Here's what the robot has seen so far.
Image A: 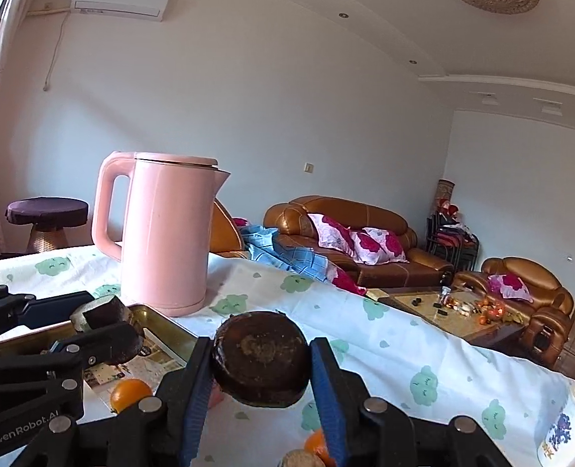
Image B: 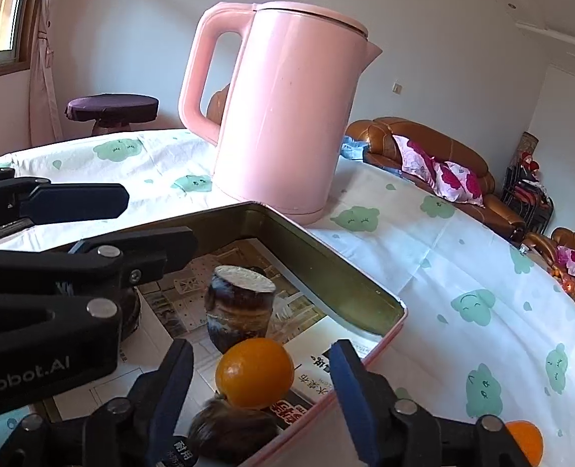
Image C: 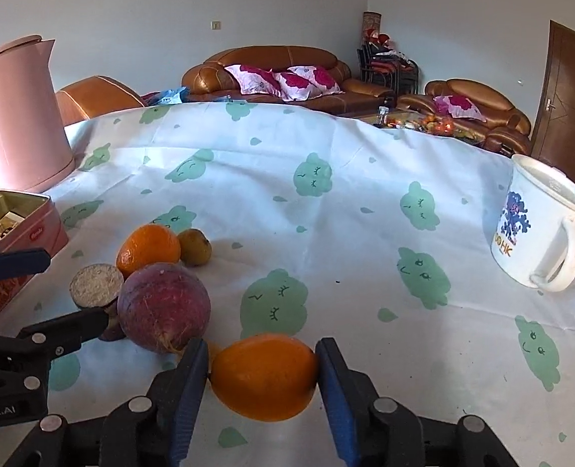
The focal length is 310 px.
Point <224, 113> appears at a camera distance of 0.38 m.
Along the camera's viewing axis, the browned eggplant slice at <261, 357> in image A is 0.10 m out.
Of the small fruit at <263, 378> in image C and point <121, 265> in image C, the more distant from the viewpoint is point <121, 265> in image C.
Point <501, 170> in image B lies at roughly 3.45 m from the camera.
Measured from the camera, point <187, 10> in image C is 2.11 m away.
